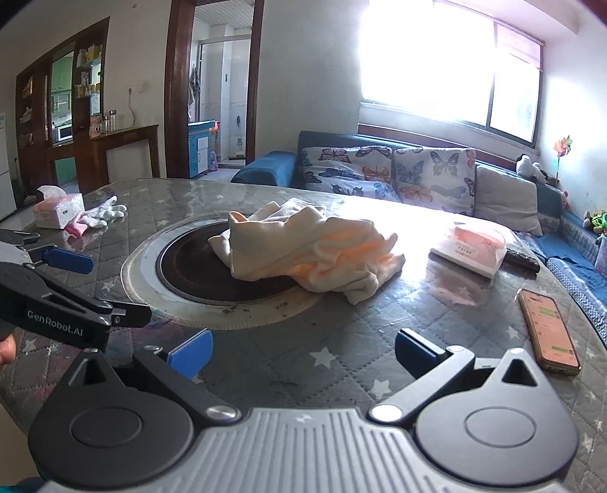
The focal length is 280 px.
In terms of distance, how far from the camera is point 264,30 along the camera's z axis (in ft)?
5.16

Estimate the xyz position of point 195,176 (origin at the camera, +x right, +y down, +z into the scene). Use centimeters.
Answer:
(-131.8, -104.3, 314.0)

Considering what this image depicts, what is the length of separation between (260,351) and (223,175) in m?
3.55

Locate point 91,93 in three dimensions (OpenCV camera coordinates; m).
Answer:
(-2.374, -1.894, 2.047)

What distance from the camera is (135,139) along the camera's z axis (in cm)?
186.7

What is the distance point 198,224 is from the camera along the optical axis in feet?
1.60

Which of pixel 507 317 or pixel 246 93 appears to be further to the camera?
pixel 246 93

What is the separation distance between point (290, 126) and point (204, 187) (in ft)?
4.98

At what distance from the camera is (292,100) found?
1859mm

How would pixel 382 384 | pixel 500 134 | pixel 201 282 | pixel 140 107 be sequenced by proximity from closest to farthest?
pixel 382 384 < pixel 201 282 < pixel 140 107 < pixel 500 134

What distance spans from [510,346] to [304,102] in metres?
2.06

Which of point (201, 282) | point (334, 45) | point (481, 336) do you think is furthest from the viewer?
point (334, 45)

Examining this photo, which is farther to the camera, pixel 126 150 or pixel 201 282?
pixel 126 150

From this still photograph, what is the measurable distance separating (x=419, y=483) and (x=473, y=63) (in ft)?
10.74

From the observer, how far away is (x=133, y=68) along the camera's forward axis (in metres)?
1.78

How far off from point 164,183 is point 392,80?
252.7cm

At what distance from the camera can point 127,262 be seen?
36.3 centimetres

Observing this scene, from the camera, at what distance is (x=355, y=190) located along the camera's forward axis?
164.0cm

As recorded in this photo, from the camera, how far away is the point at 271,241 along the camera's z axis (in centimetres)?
30.0

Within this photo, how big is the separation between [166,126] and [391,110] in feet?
6.74

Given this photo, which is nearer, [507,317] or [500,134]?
[507,317]

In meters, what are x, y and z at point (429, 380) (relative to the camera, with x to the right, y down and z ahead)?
(0.036, 0.034, 0.070)

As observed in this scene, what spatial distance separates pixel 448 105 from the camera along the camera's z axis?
2239 mm
